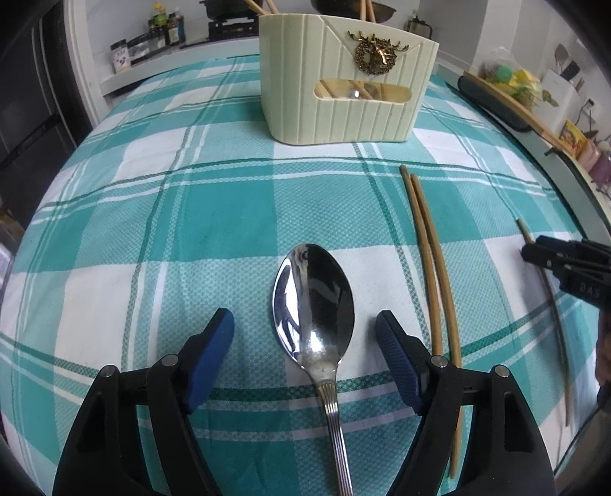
Query: camera to the cream utensil holder at (343, 84) distance pls
(a) 15.5 centimetres
(b) 24.9 centimetres
Result: a
Query: the camera and the steel spoon at (314, 301) less than 20 centimetres apart?
(a) Yes
(b) No
Result: a
Query: I need to know: is the surface at (401, 129) nearer the camera than the surface at (399, 303) is?
(a) No
(b) Yes
Result: a
Query: Checking: how far is the surface at (346, 432) from my camera right now?
(a) 5.3 centimetres
(b) 8.8 centimetres
(c) 24.3 centimetres
(d) 14.6 centimetres
Result: b
Query: What is the distance between the cream utensil holder at (343, 84) and the surface at (189, 167), measured point to point?
(a) 15.0 centimetres
(b) 7.1 centimetres
Result: a
Query: For the log: distance between the surface at (263, 117) and the steel spoon at (314, 301)?
(a) 34.3 centimetres
(b) 22.1 centimetres
Result: b
Query: So how far away from us is the surface at (219, 348) in this picture?
(a) 5.7 centimetres
(b) 8.9 centimetres
Result: b
